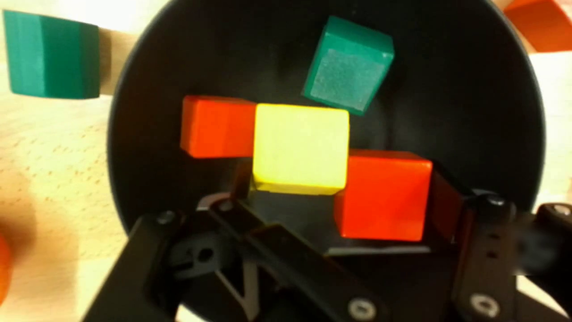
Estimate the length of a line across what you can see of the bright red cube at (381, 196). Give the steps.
Real span ≈ 3.8 cm
Edges: (343, 191), (427, 202)
Apparent span = sqrt((427 - 343)^2 + (202 - 191)^2) = 85 px
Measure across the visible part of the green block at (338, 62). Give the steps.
Real span ≈ 3.3 cm
Edges: (314, 54), (383, 79)
Apparent span = sqrt((383 - 314)^2 + (79 - 54)^2) = 73 px
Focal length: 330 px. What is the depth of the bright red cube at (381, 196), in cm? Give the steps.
Depth = focal length * real span / apparent span = 330 * 3.8 / 85 = 14.8 cm
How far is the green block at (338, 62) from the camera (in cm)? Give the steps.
Depth = focal length * real span / apparent span = 330 * 3.3 / 73 = 14.9 cm
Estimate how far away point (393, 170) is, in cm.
14.4
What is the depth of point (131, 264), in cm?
8.7
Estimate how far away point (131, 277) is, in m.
0.082
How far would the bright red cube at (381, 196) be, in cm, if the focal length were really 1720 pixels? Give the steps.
Depth = focal length * real span / apparent span = 1720 * 3.8 / 85 = 76.9 cm
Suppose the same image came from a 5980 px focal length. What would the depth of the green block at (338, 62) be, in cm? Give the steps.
Depth = focal length * real span / apparent span = 5980 * 3.3 / 73 = 270.3 cm
